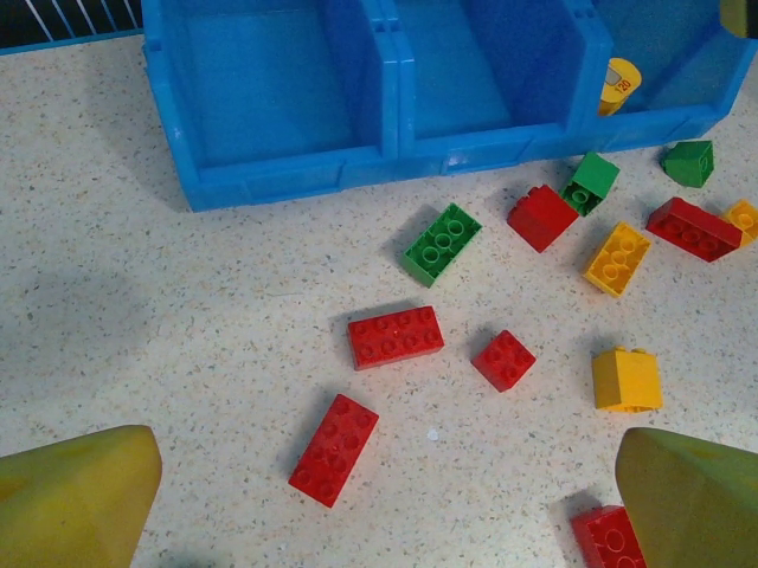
Operator: Suppose the frame gets spun around a half turn. Would the green lego near [438, 247] then be to the left or right of the red lego near [322, 472]?
Options: right | left
Robot: left
Operator: Would shifting the red lego near [322, 472] a little to the right in the picture bring it closer to the green lego near [438, 247] there?
Options: yes | no
Robot: yes
